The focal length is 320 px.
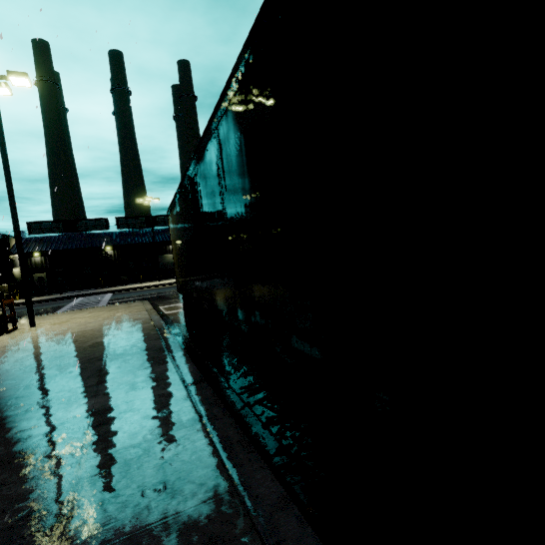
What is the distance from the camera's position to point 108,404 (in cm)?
454

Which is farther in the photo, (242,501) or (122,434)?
(122,434)

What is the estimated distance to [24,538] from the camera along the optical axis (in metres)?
2.33

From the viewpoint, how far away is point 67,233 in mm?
48992

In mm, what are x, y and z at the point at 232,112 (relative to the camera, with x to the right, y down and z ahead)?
(-447, -1729, 3456)

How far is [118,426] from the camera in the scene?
3.87 meters

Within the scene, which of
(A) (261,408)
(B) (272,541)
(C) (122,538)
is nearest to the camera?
(B) (272,541)

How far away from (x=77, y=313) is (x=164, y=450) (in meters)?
15.0

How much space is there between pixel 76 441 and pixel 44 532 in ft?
4.48

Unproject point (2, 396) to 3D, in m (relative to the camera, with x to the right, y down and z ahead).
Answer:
(-4.56, 2.09, 5.33)

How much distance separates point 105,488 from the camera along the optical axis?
278cm

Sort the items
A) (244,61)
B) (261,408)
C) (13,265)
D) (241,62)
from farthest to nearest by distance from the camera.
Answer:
(13,265) → (261,408) → (241,62) → (244,61)

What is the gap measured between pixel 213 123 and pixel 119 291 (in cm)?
3143

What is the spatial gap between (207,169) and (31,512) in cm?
431

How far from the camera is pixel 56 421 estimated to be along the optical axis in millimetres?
4182

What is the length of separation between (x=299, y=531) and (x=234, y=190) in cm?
321

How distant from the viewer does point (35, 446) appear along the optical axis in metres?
3.61

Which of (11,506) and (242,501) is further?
(11,506)

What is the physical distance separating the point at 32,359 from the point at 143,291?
72.0 feet

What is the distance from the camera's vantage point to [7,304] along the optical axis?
1264cm

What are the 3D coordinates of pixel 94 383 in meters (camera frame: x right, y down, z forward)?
(-3.09, 1.91, 5.47)

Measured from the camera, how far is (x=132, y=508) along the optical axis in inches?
99.0

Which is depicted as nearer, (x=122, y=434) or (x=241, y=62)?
(x=241, y=62)
